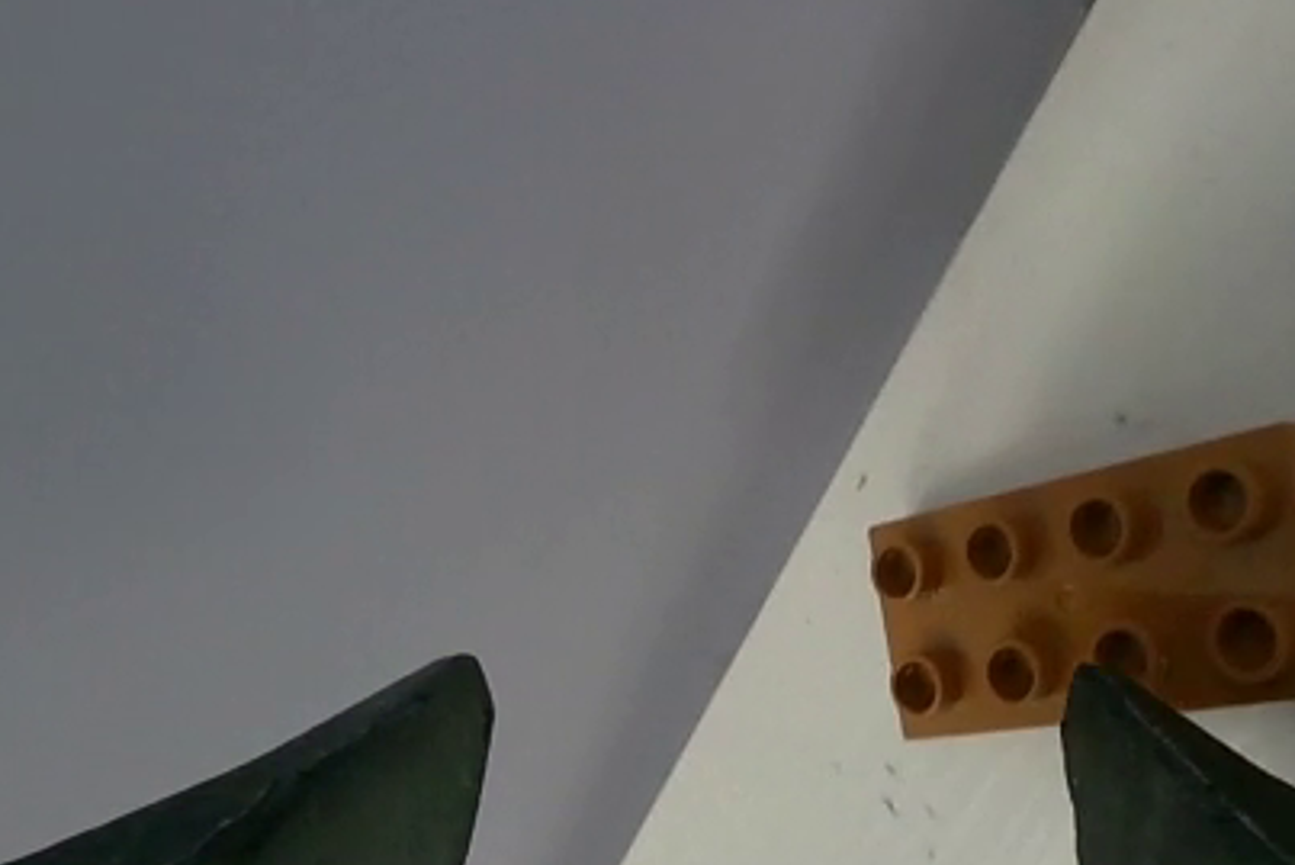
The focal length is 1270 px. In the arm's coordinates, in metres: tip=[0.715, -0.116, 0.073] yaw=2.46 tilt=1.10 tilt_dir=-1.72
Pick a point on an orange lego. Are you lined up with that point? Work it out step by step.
Orange lego: pixel (1119, 580)
Spot straight below the gripper: (945, 676)
Offset right in the image: about 0.025 m
Offset up in the image: about 0.014 m
Image right, in the arm's axes = (cos(yaw), sin(yaw)) = (cos(2.46), sin(2.46)) = (-0.777, 0.630)
Image up, in the arm's axes = (-sin(yaw), cos(yaw)) = (-0.630, -0.777)
Move = offset right * image right + offset up * image up = 0.025 * (-0.777, 0.630) + 0.014 * (-0.630, -0.777) = (-0.028, 0.005) m
Target = tip + move = (0.715, -0.116) + (-0.028, 0.005) = (0.687, -0.111) m
Length of the move = sqrt((-0.028)^2 + 0.005^2) = 0.028 m
Lined up (within 0.02 m)? 0.028 >= 0.02, so no
